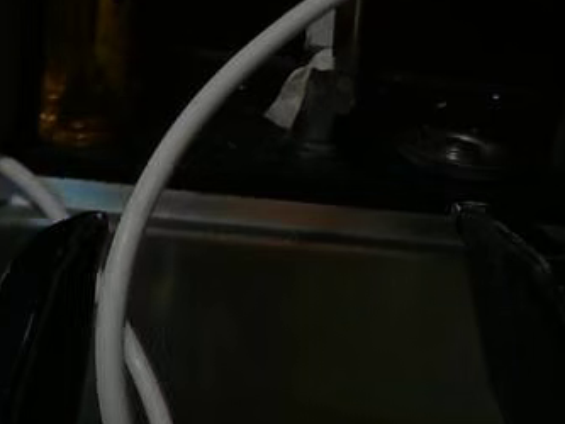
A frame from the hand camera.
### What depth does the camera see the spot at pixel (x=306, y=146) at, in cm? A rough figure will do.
46 cm from the camera.

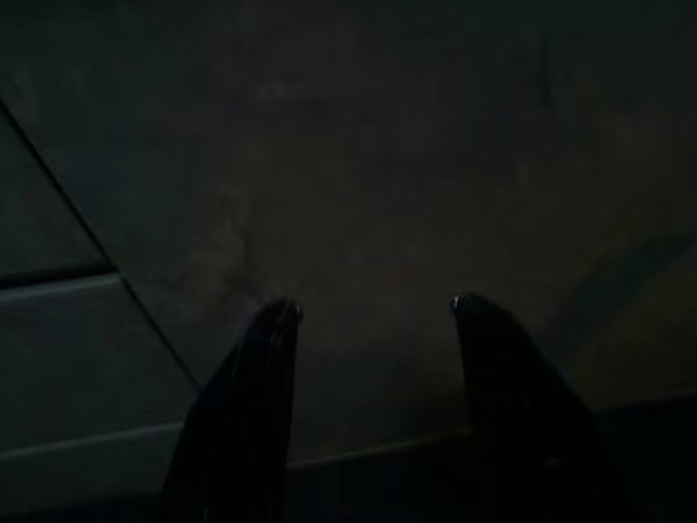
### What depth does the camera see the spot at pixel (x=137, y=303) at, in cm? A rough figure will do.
29 cm from the camera.

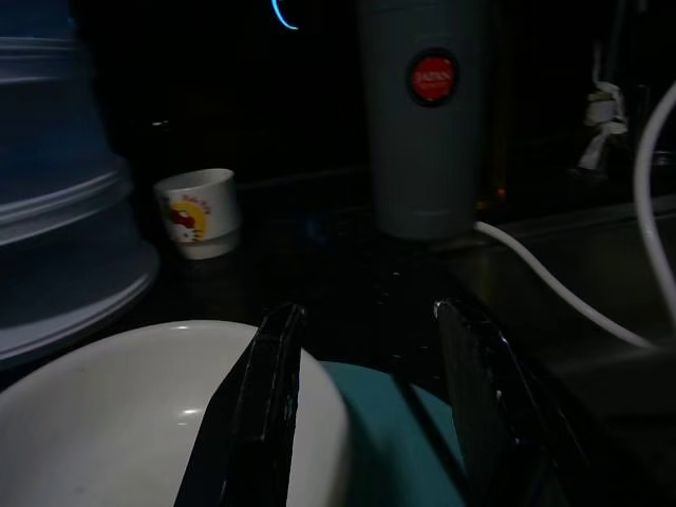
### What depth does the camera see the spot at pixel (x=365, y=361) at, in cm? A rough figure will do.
29 cm from the camera.

